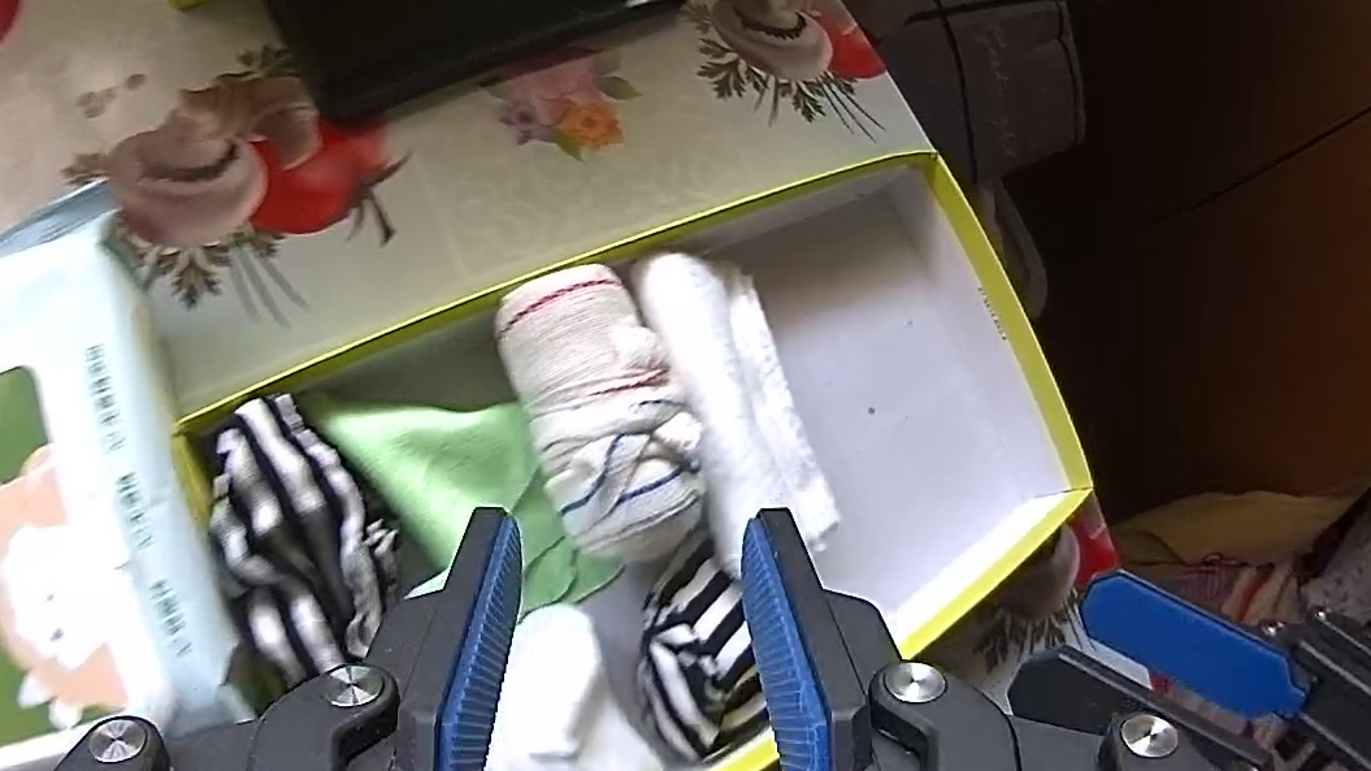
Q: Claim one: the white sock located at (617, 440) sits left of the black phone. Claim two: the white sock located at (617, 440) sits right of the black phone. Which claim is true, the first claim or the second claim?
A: the second claim
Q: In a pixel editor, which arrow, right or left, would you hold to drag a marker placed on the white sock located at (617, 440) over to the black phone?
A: left
